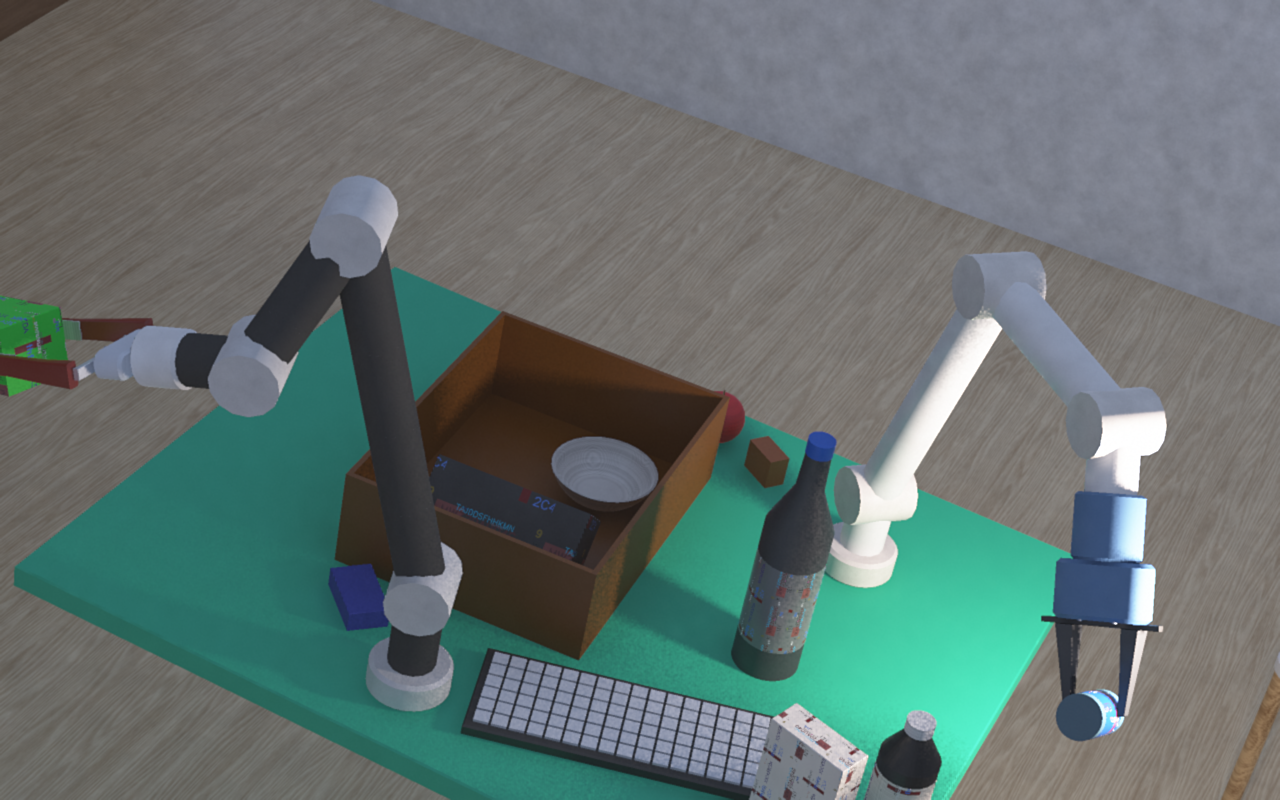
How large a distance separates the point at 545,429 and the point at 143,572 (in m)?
0.562

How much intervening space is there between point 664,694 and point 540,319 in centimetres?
237.0

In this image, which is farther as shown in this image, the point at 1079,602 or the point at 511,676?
the point at 511,676

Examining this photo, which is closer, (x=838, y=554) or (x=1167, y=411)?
(x=838, y=554)

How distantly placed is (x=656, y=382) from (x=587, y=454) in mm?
119

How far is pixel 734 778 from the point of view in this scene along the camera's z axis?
100.73 inches

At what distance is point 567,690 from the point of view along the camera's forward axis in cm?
262.5

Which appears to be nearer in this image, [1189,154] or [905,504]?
[905,504]

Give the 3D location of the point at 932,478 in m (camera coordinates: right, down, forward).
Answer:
(0.557, 0.149, 4.740)

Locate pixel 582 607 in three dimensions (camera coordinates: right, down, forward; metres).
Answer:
(-0.061, 0.221, 2.655)

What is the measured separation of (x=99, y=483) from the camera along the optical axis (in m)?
4.293

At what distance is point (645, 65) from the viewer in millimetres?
5762

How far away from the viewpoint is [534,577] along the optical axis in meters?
2.661

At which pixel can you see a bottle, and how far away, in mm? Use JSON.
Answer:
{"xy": [1088, 715], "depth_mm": 2391}

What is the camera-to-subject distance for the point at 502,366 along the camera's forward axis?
3.046 m

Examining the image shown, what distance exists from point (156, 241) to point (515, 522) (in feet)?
7.781

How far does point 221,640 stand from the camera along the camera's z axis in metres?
2.621

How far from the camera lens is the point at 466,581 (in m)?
2.701
